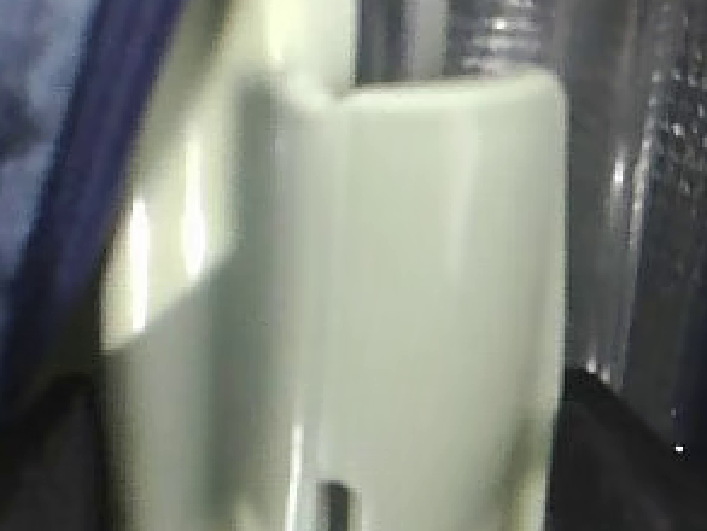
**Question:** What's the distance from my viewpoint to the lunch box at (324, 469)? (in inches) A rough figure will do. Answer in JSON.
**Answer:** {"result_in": 4}

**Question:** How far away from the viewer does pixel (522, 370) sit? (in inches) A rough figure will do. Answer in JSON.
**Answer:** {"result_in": 4}

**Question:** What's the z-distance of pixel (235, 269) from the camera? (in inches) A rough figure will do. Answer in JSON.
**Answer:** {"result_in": 4}

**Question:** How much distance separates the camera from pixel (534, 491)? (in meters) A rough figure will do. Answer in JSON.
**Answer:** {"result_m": 0.11}

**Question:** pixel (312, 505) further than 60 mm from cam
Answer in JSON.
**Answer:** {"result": true}

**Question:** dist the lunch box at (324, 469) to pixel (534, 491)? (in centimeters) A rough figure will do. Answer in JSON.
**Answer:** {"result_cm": 2}

